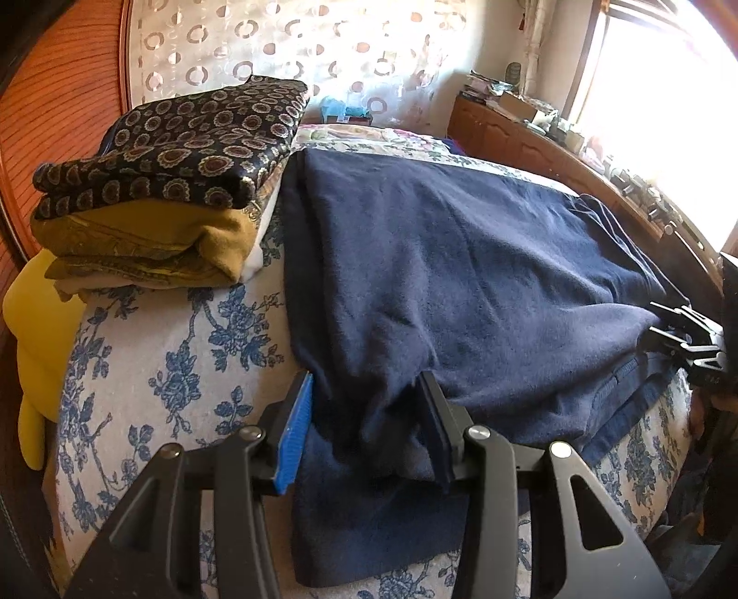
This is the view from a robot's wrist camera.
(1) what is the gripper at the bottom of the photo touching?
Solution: the dark blue fabric
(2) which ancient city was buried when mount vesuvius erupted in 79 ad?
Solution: pompeii was buried by the eruption.
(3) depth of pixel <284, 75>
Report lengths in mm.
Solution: 1297 mm.
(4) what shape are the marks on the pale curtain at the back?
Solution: round, like rings
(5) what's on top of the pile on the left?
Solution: a folded black patterned cloth
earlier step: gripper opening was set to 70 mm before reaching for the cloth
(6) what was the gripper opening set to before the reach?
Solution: it was set to 70 mm.
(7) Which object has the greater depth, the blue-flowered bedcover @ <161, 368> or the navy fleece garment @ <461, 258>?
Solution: The navy fleece garment.
